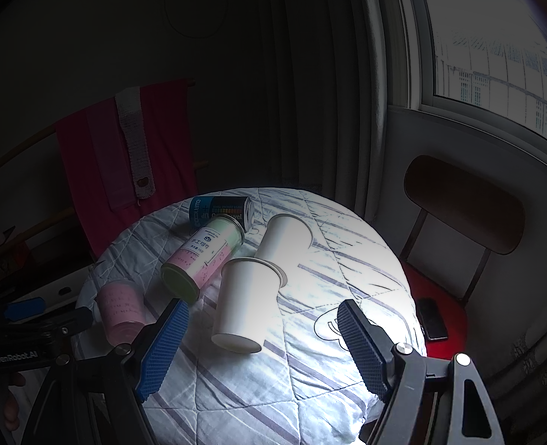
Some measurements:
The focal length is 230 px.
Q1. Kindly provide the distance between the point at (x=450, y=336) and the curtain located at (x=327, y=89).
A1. 96.5 cm

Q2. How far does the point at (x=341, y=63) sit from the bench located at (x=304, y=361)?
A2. 91.5 cm

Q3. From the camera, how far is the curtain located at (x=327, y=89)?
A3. 82.9 cm

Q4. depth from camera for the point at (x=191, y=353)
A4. 21.7 cm

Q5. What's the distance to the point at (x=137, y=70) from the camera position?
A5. 97.7 cm

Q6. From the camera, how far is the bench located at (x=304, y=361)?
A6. 20.6 cm

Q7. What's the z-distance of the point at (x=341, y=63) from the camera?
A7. 69.3 cm

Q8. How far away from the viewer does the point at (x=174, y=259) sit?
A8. 26.7 cm

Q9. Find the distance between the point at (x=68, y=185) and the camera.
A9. 80.3 cm

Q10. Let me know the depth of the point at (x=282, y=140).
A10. 123.4 cm

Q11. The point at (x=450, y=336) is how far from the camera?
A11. 43.9 cm

